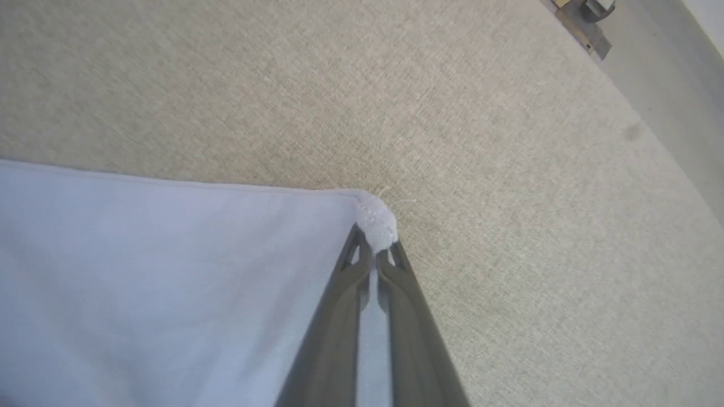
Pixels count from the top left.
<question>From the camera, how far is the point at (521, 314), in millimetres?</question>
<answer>Depth: 162 mm.</answer>
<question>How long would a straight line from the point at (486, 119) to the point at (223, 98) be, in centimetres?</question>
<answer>It's about 13.6 cm.</answer>
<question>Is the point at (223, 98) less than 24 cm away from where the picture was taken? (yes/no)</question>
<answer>yes</answer>
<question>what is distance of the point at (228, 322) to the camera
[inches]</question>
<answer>Roughly 5.2 in from the viewpoint.</answer>
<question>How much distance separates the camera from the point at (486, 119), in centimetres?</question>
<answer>About 15.5 cm from the camera.</answer>
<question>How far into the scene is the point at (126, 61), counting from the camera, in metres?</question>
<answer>Roughly 0.116 m from the viewpoint.</answer>
